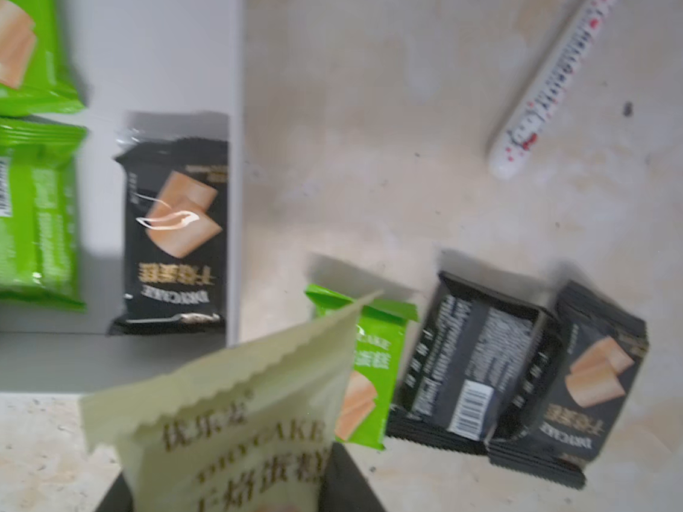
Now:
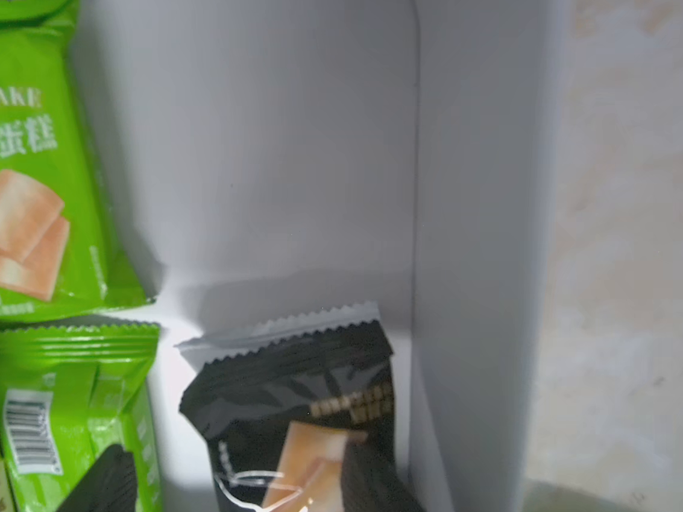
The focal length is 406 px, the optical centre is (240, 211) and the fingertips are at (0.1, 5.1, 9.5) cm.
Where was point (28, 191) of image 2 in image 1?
[12, 13]
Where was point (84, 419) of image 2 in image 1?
[31, 171]
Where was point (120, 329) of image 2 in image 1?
[60, 127]
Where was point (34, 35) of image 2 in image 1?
out of view
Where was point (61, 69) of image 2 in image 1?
out of view
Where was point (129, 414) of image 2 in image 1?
[61, 173]
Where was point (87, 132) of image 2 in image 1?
out of view
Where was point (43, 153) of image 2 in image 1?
out of view
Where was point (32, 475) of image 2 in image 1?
out of view
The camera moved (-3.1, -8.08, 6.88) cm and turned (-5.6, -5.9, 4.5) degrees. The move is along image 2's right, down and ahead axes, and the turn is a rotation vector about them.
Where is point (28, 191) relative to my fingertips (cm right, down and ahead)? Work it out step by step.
Same point in image 1: (12, 13)
Lens distortion: small, but non-square pixels can throw off triangulation
Estimated depth ≈ 9.4 cm
Right of the camera = (x - centre x) × depth / focal length = (28 - 240) × 9.4 / 406 = -4.9 cm
Down from the camera = (y - centre y) × depth / focal length = (191 - 211) × 9.4 / 406 = -0.5 cm
Offset = (right, down, depth) - fingertips = (-4.9, -0.5, 9.4) - (0.1, 5.1, 9.5) = (-5.0, -5.6, -0.1) cm
Would the fingertips close on that exact spot? no
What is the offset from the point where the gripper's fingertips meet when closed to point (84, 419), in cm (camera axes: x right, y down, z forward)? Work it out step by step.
Same point in image 1: (31, 171)
Lens distortion: small
Without the rotation = (31, 171) rotated by (5.6, 5.9, -4.5) degrees = (75, 148)
Disparity in y = 148 - 419 = -271 px
Pixels from centre = 148 - 211 = -63 px
Depth = (focal length × move down - pixels from centre × move ahead) / disparity = (406 × (-8.08) - (-63) × 6.88) / (-271) = (-3280.48 - (-433.44)) / (-271) = -2847.04 / (-271) = 10.5 cm
Right of the camera ≈ -4.0 cm
Down from the camera ≈ 5.0 cm
Offset = (right, down, depth) - fingertips = (-4.0, 5.0, 10.5) - (0.1, 5.1, 9.5) = (-4.1, -0.1, 1.0) cm
Would the fingertips close on that exact spot? maybe
